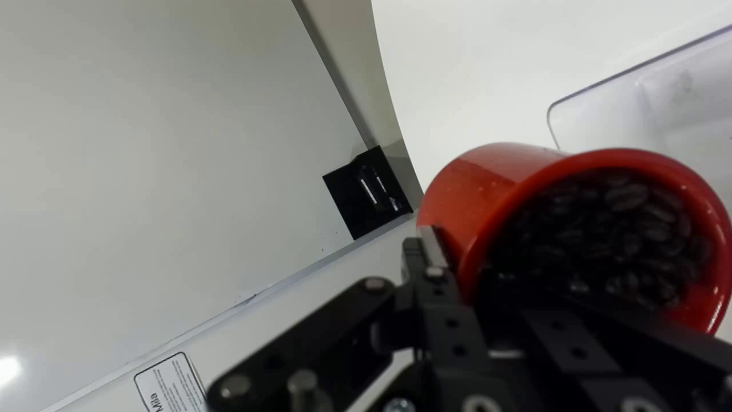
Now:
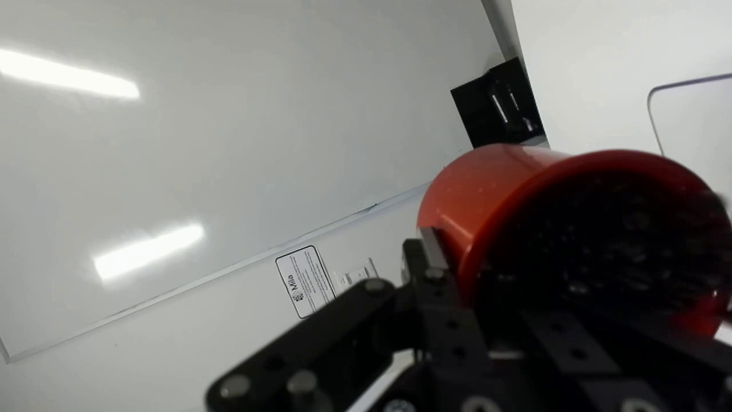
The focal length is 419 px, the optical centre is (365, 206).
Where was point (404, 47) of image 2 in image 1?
[275, 136]
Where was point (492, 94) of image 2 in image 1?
[360, 178]
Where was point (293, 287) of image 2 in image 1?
[157, 408]
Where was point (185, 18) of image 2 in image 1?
[23, 104]
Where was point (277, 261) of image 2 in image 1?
[136, 378]
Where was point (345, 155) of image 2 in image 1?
[219, 245]
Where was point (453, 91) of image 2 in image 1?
[324, 177]
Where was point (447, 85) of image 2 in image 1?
[318, 170]
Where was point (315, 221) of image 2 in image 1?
[185, 323]
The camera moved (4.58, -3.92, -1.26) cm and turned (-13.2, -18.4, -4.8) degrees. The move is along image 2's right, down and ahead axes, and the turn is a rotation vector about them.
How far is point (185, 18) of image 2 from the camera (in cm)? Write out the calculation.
In image 1: (23, 104)
Lens distortion: small
Without the rotation = (23, 104) rotated by (13.2, 18.4, 4.8) degrees = (200, 1)
Disparity in y = 1 - 18 = -17 px
Pixels from centre = 1 - 206 = -205 px
Depth = (focal length * move down - pixels from centre * move ahead) / disparity = (419 * (-3.92) - (-205) * (-1.26)) / (-17) = (-1642.48 - 258.3) / (-17) = -1900.78 / (-17) = 111.8 cm
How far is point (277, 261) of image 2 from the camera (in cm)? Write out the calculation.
In image 1: (136, 378)
Lens distortion: small
Without the rotation = (136, 378) rotated by (13.2, 18.4, 4.8) degrees = (290, 249)
Disparity in x = 290 - 277 = 13 px
Pixels from centre = 290 - 365 = -75 px
Depth = (focal length * move right - pixels from centre * move ahead) / disparity = (419 * 4.58 - (-75) * (-1.26)) / 13 = (1919.02 - 94.5) / 13 = 1824.52 / 13 = 140.3 cm
